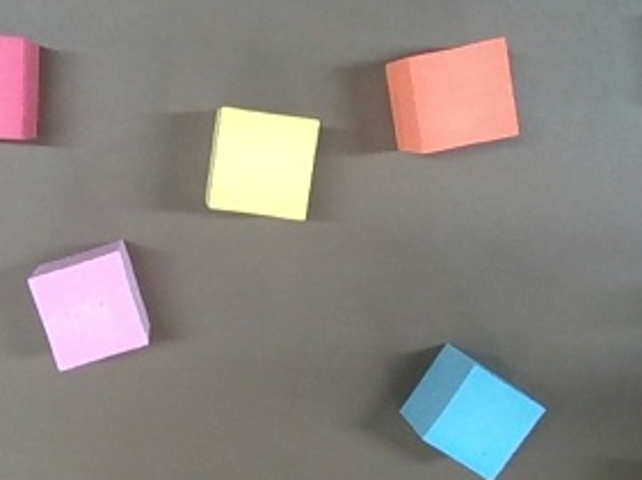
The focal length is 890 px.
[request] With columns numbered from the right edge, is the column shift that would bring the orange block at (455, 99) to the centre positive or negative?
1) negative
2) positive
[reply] 2
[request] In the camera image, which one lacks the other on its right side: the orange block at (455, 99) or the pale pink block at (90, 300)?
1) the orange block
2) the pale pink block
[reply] 1
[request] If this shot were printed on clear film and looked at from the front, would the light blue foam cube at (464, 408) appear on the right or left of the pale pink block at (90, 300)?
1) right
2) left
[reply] 1
